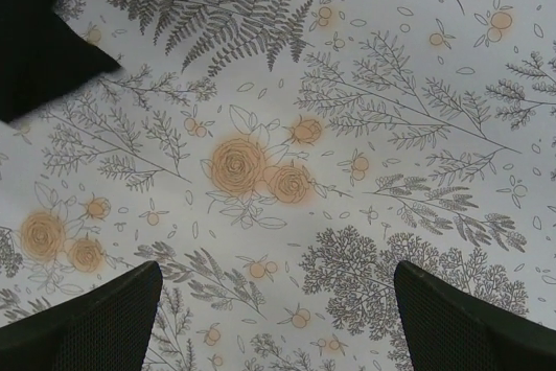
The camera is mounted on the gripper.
Laterally, the fabric at [416, 139] lies away from the gripper tips by 9.4 centimeters right.
In the gripper's forward direction, the gap from the tips to the fabric at [416, 139] measures 14.0 centimeters.
